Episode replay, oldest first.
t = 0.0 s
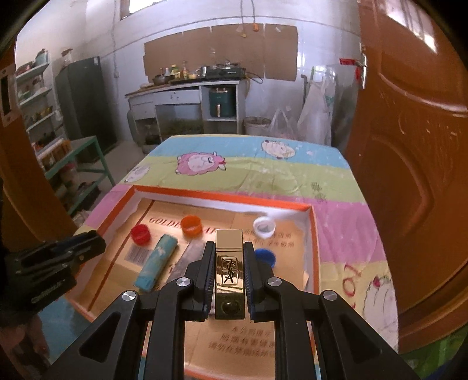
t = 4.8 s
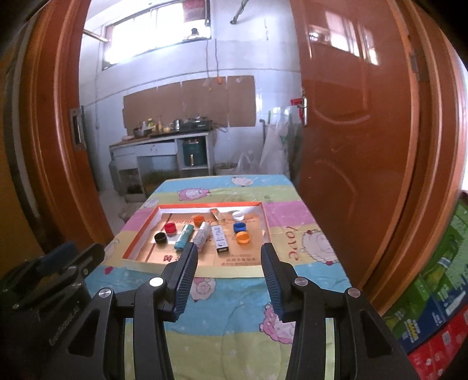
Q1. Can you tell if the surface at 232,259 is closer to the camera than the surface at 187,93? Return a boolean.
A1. True

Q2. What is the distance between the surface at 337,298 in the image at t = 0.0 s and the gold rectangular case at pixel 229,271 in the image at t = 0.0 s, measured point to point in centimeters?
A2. Best guess: 6.3 cm.

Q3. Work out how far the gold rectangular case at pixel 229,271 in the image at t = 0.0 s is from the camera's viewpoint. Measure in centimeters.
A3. It's about 10.2 cm away.

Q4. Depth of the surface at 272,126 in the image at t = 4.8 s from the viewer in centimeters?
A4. Estimated at 163.1 cm.

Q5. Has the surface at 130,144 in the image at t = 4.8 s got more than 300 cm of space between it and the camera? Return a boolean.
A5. False

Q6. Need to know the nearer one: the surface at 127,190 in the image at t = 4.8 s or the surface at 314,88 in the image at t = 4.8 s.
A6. The closer one is the surface at 314,88 in the image at t = 4.8 s.

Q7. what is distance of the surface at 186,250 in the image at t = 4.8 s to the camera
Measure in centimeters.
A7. That's 11.0 cm.

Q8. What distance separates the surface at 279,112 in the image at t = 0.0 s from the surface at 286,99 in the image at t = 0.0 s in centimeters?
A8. Close to 75.6 cm.

